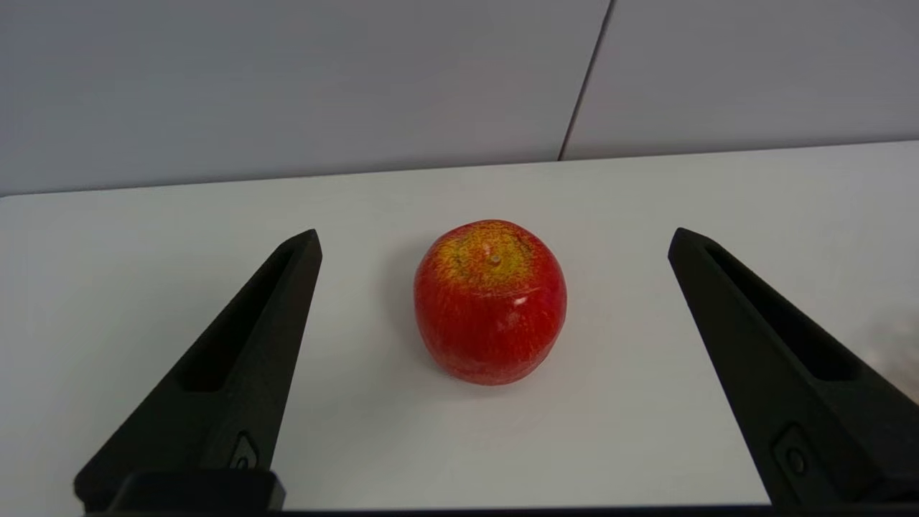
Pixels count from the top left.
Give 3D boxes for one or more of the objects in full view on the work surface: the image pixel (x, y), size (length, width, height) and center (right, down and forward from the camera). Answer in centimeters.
1. red apple: [490, 296]; [7.1, 6.7, 7.2]; [1.3, 3.0, 23.8] cm

